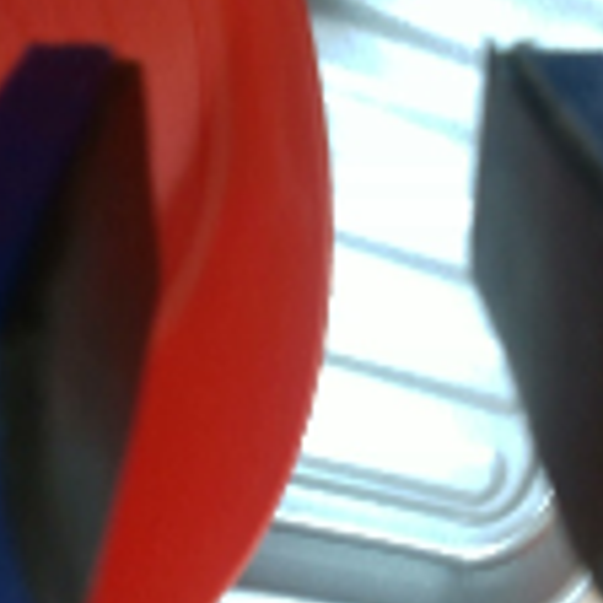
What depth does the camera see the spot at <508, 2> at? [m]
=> Roughly 0.200 m.
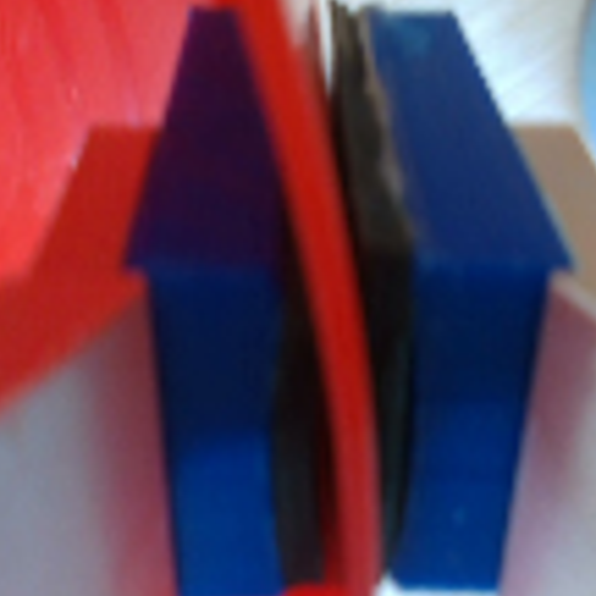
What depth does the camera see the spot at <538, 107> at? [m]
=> Roughly 0.274 m.
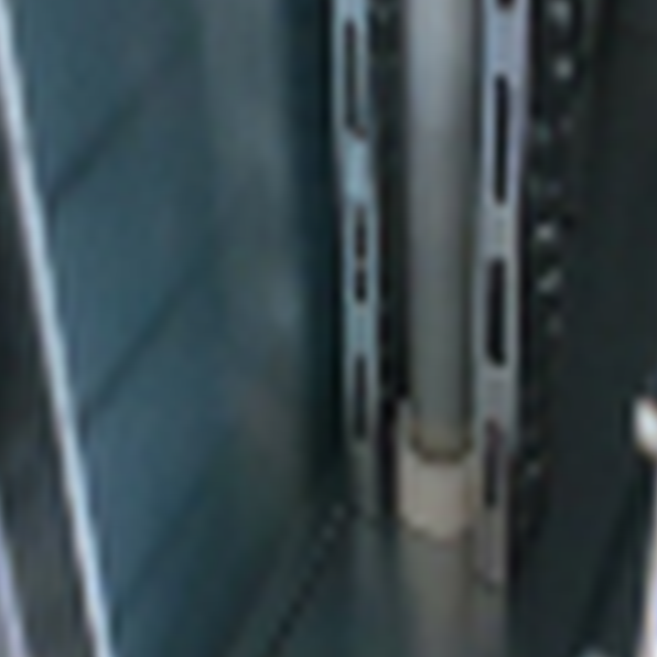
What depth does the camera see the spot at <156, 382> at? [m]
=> Roughly 0.177 m.
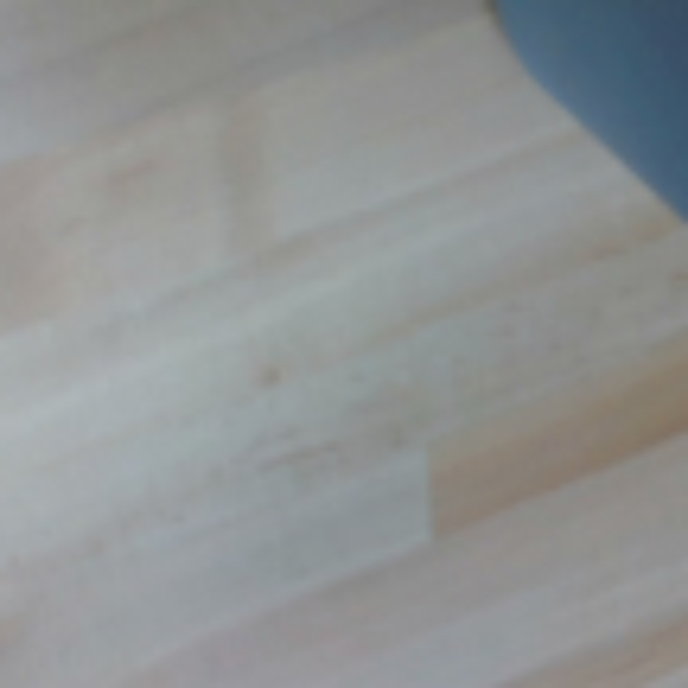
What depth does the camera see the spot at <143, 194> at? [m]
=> Roughly 0.224 m.
